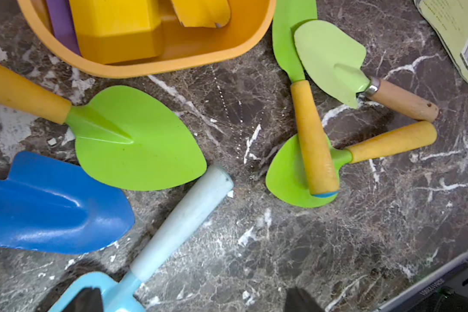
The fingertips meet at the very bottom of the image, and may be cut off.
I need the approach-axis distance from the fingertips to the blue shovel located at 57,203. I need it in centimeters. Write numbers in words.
Ten centimetres
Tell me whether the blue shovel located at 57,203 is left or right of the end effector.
Left
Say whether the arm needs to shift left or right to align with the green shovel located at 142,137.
Left
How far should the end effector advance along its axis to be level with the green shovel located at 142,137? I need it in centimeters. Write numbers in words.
Fourteen centimetres
